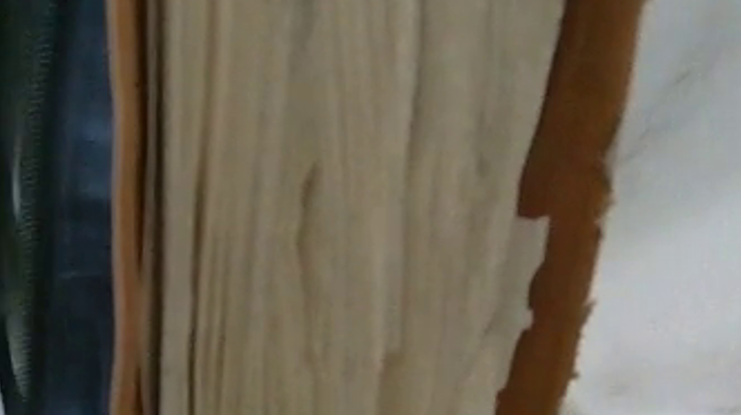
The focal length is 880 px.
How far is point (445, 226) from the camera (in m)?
0.058
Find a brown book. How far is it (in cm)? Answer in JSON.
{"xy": [367, 47], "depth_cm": 5.4}
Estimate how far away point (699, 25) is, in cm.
22.3
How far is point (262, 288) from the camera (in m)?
0.057
